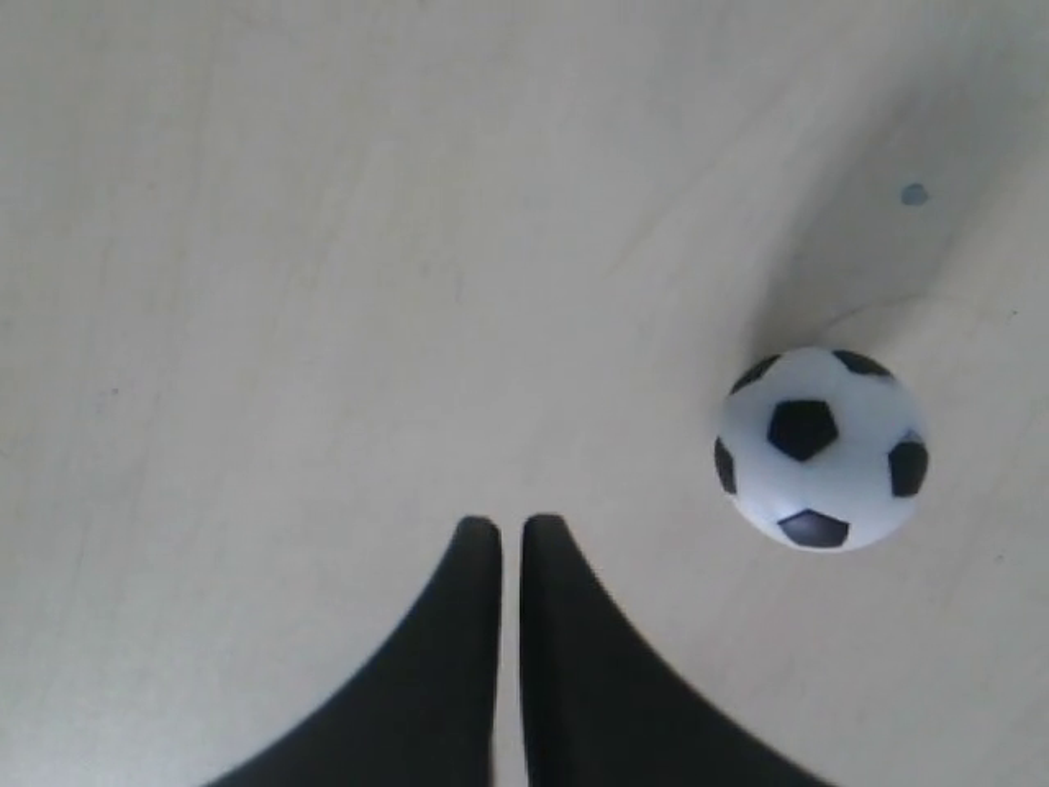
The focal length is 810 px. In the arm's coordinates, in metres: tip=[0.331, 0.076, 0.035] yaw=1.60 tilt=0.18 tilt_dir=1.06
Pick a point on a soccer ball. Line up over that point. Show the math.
Soccer ball: at (821, 454)
Going straight down, the gripper lands at: (485, 436)
Error right in the picture ≈ 0.048 m
Error up in the picture ≈ 0.014 m, ignoring height (the point only appears below the landing spot because of the viewpoint)
Picture right, in the arm's axes = (cos(yaw), sin(yaw)) = (cos(1.60), sin(1.60)) = (-0.029, 1.000)
Picture up, in the arm's axes = (-sin(yaw), cos(yaw)) = (-1.000, -0.029)
Move = error right · picture right + error up · picture up = 0.048 · (-0.029, 1.000) + 0.014 · (-1.000, -0.029) = (-0.015, 0.048) m
Target = tip + move = (0.331, 0.076) + (-0.015, 0.048) = (0.316, 0.124) m
Length of the move = √((-0.015)² + 0.048²) = 0.050 m
Already lined up (within 0.02 m)? 0.050 ≥ 0.02, so no
